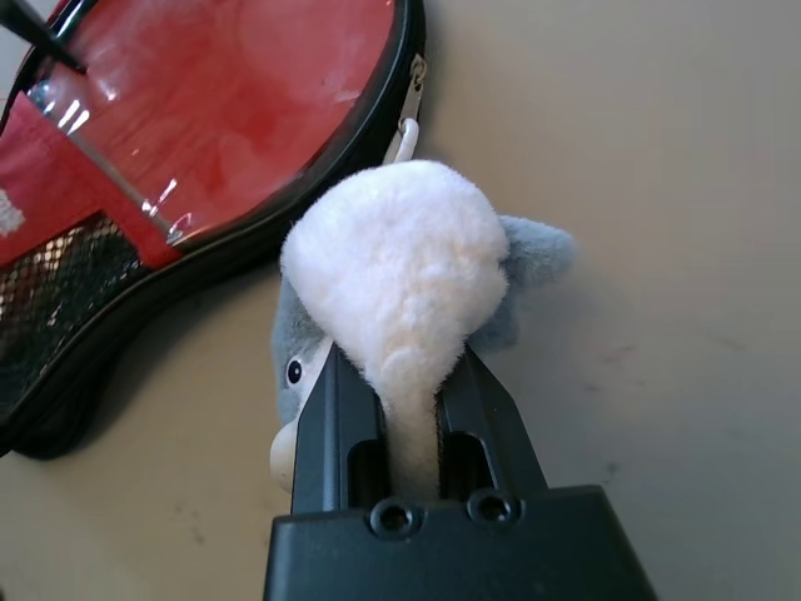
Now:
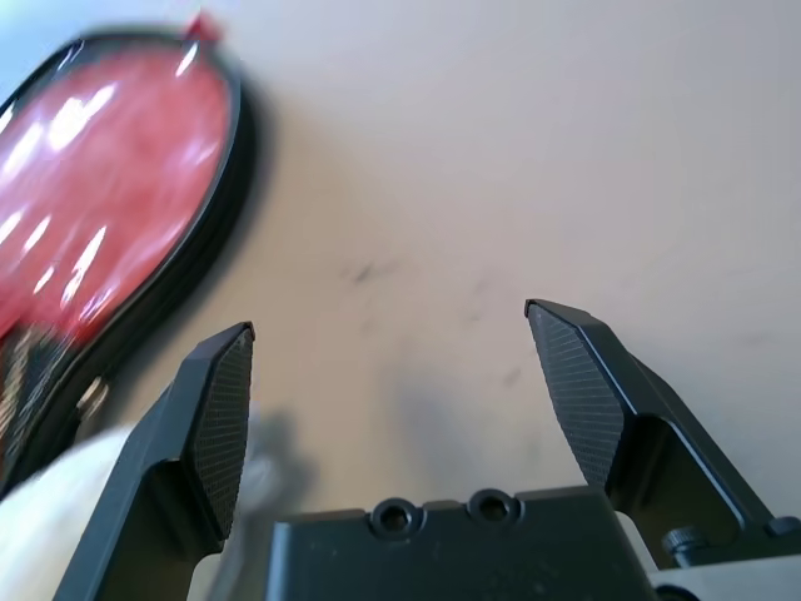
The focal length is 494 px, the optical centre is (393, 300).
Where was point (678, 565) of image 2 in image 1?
on the gripper
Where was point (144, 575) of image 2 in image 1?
on the gripper
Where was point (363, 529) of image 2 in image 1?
on the gripper
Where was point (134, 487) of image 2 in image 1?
on the gripper
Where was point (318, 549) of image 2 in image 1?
on the gripper
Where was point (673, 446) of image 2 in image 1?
on the gripper
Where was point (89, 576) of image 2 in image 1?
on the gripper
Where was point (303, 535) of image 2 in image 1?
on the gripper
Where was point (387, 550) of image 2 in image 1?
on the gripper
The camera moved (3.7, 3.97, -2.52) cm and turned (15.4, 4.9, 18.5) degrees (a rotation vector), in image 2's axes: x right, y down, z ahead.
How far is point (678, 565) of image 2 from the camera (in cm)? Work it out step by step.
Same point in image 1: it moves with the camera, so can't triangulate
Estimated depth: about 6.7 cm
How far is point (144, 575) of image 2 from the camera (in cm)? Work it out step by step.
Same point in image 1: it moves with the camera, so can't triangulate
Estimated depth: about 7.2 cm
